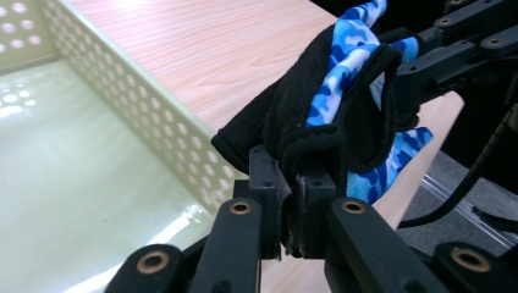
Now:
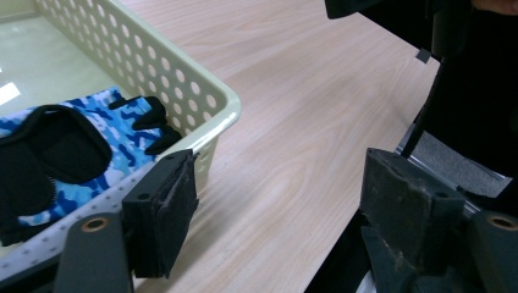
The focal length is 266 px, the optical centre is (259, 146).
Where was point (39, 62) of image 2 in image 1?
[58, 110]
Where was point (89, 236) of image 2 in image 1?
on the gripper
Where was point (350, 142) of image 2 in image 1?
hidden
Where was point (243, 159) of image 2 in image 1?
hidden
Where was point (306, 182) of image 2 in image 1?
hidden
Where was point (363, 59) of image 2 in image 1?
hidden
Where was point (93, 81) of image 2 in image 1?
[109, 129]
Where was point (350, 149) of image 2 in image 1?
hidden
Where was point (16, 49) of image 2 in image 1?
[37, 97]
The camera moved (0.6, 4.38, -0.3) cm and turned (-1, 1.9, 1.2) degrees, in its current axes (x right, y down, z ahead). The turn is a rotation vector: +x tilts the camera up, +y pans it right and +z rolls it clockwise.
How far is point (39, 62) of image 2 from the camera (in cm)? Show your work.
In image 1: (58, 110)
Lens distortion: small
Corrected for the turn = (58, 110) rotated by (1, -1.9, -1.2) degrees = (42, 109)
Shift in y = 109 - 62 = 47 px
Pixels from centre = 109 - 146 = -37 px
Depth = (focal length * move down - pixels from centre * move ahead) / shift = (266 * 4.38 - (-37) * (-0.3)) / 47 = (1165.08 - 11.1) / 47 = 1153.98 / 47 = 24.6 cm
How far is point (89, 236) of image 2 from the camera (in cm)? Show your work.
In image 1: it moves with the camera, so can't triangulate
Depth: about 6.0 cm
